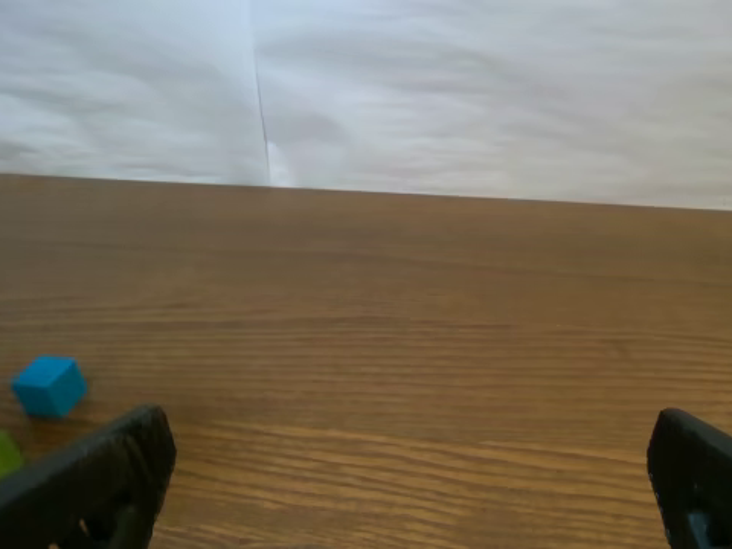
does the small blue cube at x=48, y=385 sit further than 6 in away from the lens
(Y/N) Y
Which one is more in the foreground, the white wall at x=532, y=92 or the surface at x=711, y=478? the surface at x=711, y=478
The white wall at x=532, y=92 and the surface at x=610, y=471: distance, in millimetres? 416 mm
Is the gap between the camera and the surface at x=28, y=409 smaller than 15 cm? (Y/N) N
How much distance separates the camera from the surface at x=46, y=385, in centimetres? 32.6 cm
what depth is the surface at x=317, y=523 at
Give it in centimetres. 26.6 cm
